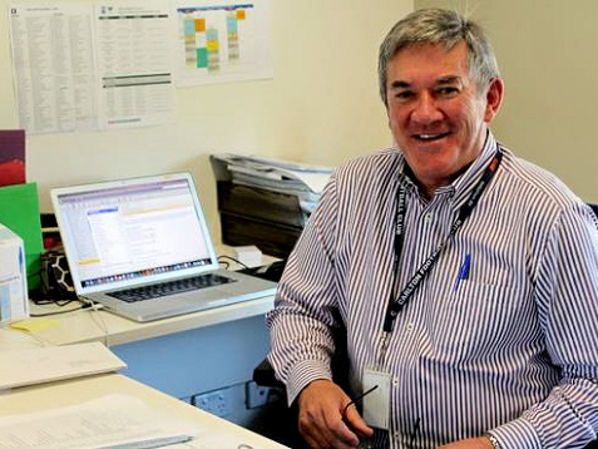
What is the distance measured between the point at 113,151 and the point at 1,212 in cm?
52

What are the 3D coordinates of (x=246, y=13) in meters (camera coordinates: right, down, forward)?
(-0.17, -0.67, 3.34)

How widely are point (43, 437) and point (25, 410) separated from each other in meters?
0.19

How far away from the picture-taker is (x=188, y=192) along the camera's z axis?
9.88ft

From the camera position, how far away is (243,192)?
3.26 m

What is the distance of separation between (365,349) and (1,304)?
37.0 inches

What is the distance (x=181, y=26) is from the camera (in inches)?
126

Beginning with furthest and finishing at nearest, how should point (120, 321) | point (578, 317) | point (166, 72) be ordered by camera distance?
point (166, 72) → point (120, 321) → point (578, 317)

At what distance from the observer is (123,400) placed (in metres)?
1.90

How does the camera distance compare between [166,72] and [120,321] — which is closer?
[120,321]

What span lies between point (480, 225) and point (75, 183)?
4.82 ft

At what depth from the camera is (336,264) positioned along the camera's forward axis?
7.28 ft

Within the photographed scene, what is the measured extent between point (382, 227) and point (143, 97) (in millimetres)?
1264

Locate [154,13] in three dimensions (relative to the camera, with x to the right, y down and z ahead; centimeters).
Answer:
(-43, -63, 314)

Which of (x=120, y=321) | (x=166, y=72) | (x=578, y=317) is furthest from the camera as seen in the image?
(x=166, y=72)

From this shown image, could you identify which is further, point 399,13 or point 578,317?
point 399,13

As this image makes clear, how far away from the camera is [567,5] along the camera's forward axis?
10.8 feet

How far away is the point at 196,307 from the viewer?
2.64 metres

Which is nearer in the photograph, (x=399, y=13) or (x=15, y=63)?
(x=15, y=63)

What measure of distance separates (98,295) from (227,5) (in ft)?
3.49

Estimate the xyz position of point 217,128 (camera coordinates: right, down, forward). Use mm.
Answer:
(-259, -305, 3335)

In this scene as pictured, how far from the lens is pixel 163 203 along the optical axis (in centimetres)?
296

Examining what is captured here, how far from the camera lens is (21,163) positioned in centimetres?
280
